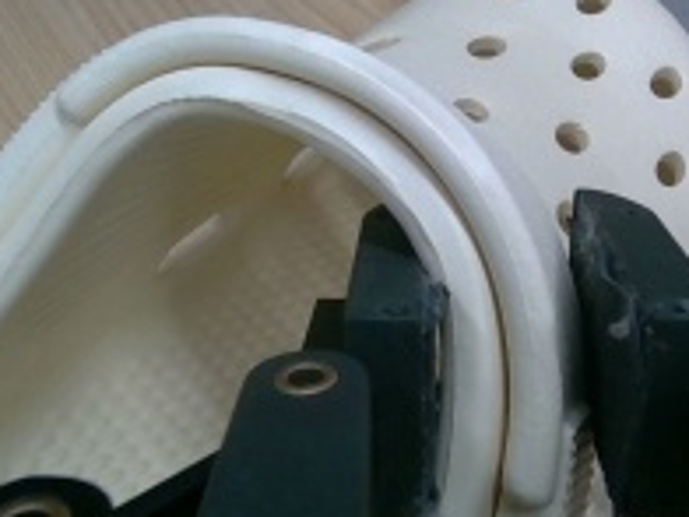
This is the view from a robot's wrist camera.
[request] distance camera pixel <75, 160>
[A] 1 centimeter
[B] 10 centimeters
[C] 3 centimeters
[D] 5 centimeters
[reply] [B]
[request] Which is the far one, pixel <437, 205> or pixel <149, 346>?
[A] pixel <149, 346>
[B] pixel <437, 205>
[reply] [A]
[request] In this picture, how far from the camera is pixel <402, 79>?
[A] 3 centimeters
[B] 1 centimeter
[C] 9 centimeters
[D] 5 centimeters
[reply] [C]
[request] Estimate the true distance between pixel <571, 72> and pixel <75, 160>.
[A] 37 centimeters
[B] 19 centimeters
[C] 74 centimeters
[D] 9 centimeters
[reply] [D]
